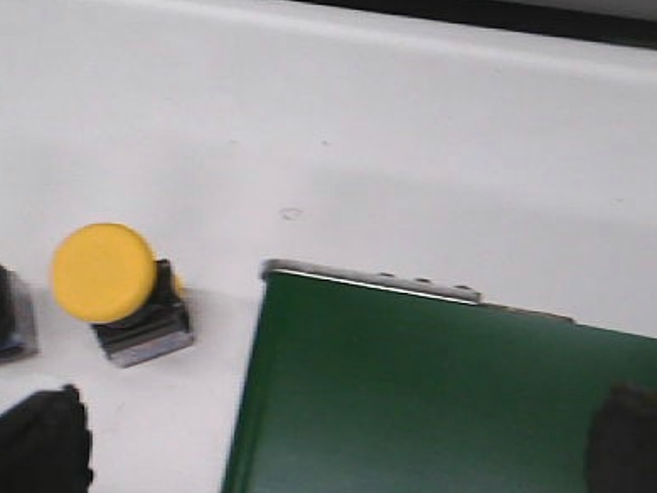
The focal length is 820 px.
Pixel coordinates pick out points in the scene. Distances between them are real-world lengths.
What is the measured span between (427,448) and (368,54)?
0.214 metres

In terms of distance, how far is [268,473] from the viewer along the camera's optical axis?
0.275 metres

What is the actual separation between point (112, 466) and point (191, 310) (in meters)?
0.073

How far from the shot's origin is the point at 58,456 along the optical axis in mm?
100

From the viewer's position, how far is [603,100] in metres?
0.396

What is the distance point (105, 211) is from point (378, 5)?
0.171 meters

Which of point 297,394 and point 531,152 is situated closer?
point 297,394

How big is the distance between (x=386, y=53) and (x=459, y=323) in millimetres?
176

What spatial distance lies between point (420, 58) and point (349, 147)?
61mm

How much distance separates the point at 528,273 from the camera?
364mm

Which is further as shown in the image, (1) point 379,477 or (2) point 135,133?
(2) point 135,133

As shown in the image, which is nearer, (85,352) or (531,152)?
(85,352)

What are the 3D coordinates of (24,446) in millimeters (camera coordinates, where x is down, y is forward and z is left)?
(22, 93, 34)

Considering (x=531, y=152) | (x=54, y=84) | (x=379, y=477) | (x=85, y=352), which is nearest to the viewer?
(x=379, y=477)

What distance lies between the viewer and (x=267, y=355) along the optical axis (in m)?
0.290

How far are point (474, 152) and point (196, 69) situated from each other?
0.144 m

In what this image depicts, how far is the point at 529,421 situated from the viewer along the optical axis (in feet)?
0.904

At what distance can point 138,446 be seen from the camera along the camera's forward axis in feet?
1.136

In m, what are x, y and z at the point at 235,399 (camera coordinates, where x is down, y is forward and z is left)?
(0.065, 0.351, 0.040)

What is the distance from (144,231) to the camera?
38.4 cm

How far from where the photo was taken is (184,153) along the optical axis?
0.398 meters

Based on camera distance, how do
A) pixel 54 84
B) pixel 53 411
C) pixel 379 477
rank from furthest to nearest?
pixel 54 84, pixel 379 477, pixel 53 411

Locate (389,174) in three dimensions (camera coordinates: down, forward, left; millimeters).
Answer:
(-34, 387, -29)
